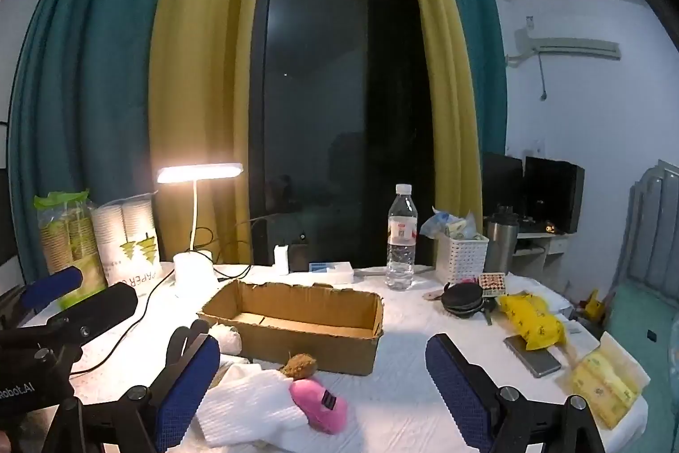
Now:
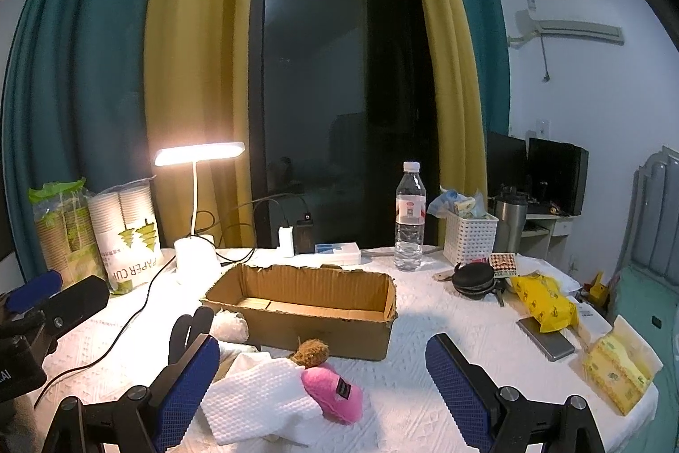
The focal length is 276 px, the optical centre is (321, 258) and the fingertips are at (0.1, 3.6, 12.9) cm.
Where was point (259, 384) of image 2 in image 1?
[249, 393]
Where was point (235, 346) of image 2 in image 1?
[228, 357]
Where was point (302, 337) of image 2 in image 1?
[292, 351]
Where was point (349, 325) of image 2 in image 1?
[337, 341]
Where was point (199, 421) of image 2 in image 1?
[193, 425]
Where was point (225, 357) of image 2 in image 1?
[220, 365]
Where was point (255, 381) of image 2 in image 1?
[246, 390]
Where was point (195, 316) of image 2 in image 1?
[191, 328]
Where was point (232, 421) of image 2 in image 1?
[223, 426]
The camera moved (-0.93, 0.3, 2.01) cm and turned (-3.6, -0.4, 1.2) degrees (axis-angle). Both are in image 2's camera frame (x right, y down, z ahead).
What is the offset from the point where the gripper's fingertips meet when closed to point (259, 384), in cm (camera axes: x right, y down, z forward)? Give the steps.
In image 1: (249, 393)
Lens distortion: too large to triangulate
Estimated depth ≈ 22.8 cm
Right of the camera ≈ -5.7 cm
Down from the camera ≈ 11.5 cm
From the fingertips = (right, down, depth) - fingertips = (-5.7, 11.5, 22.8) - (0.1, 3.6, 12.9) = (-5.8, 7.9, 9.9) cm
Between the fingers? no
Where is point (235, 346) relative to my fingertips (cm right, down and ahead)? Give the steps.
In image 1: (228, 357)
Lens distortion: small
With the camera's turn undone = (228, 357) rotated by (3.6, 0.4, -1.2) degrees = (234, 339)
Shift in y = 339 - 346 = -7 px, too small to triangulate
Estimated depth ≈ 28.9 cm
Right of the camera ≈ -9.8 cm
Down from the camera ≈ 9.9 cm
From the fingertips = (right, down, depth) - fingertips = (-9.8, 9.9, 28.9) - (0.1, 3.6, 12.9) = (-9.9, 6.3, 16.0) cm
Between the fingers? no
